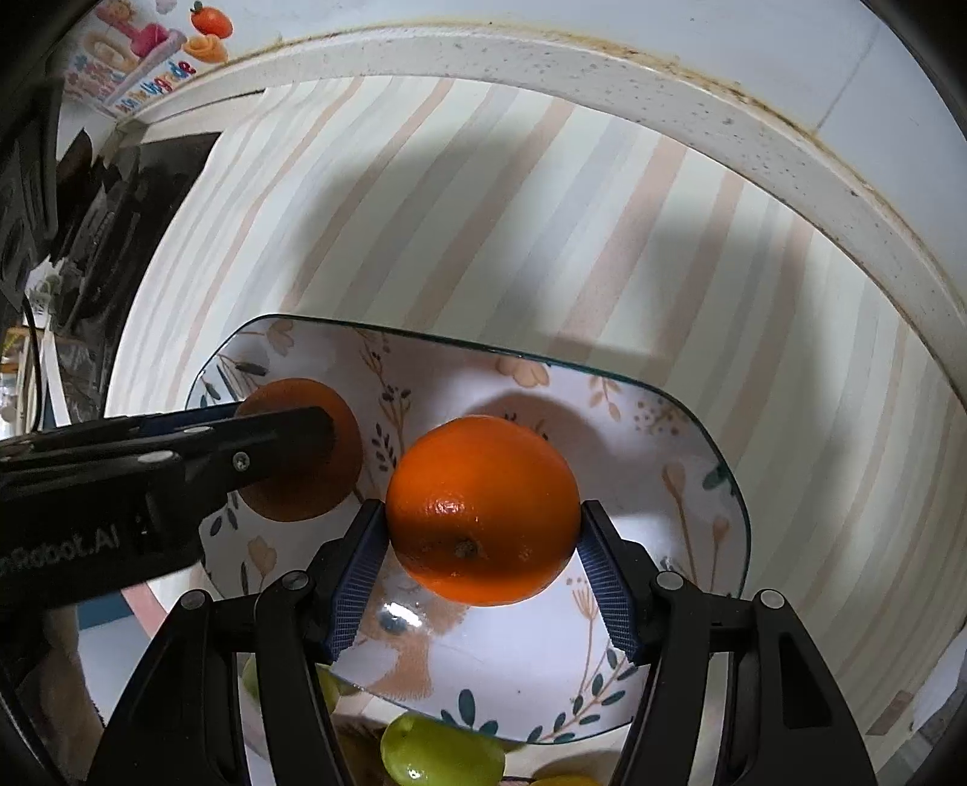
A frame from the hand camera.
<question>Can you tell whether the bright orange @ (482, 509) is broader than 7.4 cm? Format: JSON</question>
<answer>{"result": false}</answer>
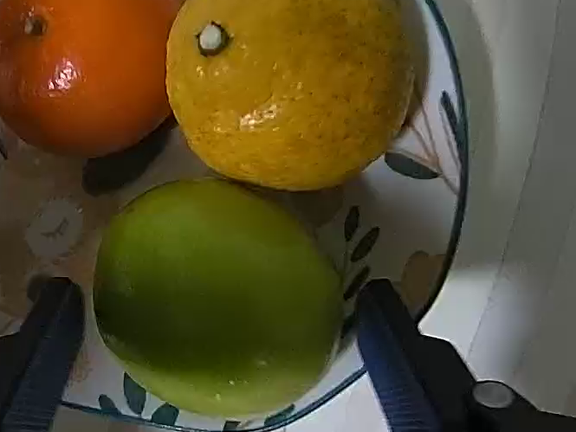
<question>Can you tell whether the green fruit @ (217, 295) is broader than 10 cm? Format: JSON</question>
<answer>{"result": false}</answer>
